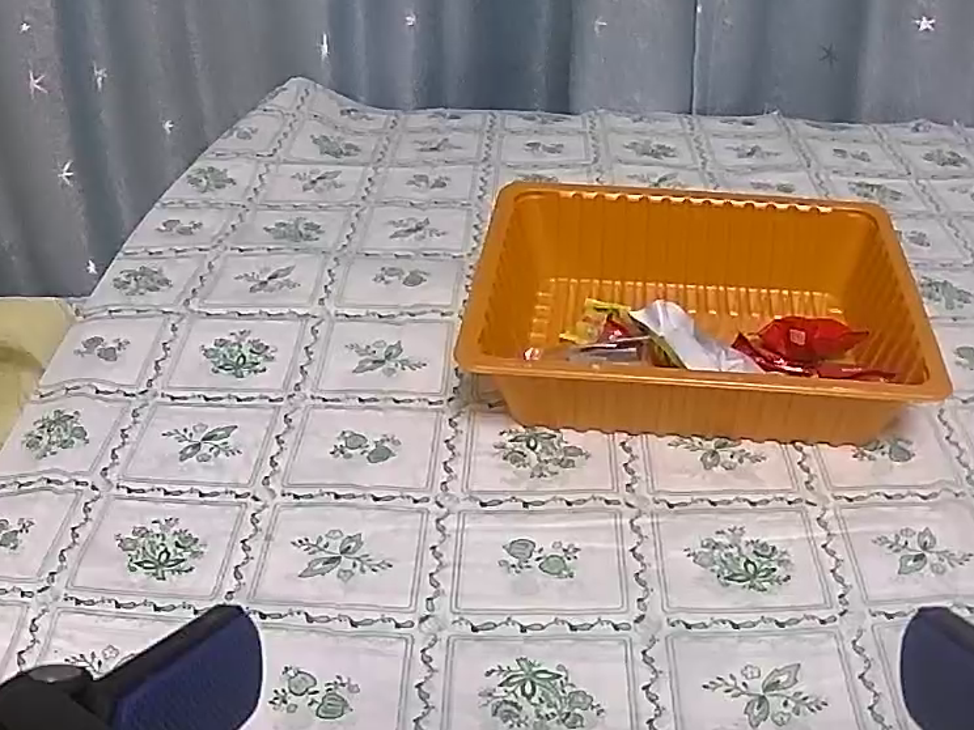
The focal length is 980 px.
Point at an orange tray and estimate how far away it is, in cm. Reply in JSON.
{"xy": [741, 260], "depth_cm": 68.1}
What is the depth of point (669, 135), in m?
0.94
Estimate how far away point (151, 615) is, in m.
0.44
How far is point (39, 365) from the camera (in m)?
1.00
